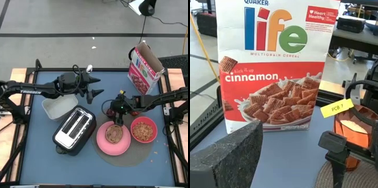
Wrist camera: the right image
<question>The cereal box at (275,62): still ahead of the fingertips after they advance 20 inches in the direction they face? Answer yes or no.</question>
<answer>No.</answer>
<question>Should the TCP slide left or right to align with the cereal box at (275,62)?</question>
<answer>left</answer>
